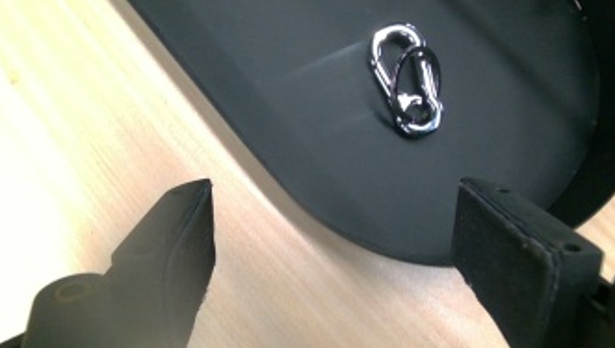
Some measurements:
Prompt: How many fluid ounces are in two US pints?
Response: 32 fluid ounces

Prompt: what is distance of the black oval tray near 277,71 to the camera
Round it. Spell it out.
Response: seventeen centimetres

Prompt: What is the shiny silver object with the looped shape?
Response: It looks like a small metal carabiner clip.

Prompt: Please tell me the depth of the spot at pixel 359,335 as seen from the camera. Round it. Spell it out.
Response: sixteen centimetres

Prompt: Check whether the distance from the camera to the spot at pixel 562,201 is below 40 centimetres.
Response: yes

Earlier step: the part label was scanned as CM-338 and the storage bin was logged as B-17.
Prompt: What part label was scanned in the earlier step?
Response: The scanned part label was CM-338.

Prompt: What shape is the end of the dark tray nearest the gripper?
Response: The near end of the tray is rounded.

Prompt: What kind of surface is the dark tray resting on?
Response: A light wooden surface

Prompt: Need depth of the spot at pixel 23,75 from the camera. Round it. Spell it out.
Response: seventeen centimetres

